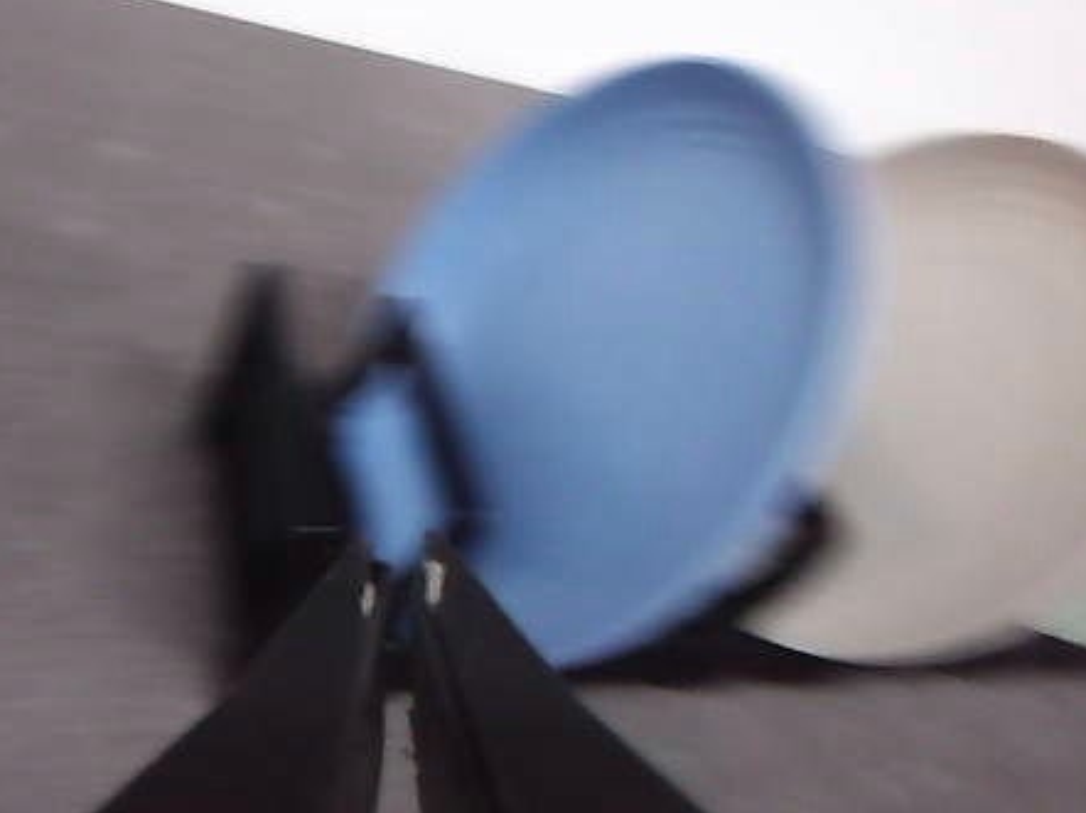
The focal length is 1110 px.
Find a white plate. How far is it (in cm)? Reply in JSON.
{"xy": [1006, 406], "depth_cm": 39.9}
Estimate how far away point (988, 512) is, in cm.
38.3
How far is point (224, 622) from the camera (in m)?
0.35
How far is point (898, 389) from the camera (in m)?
0.43
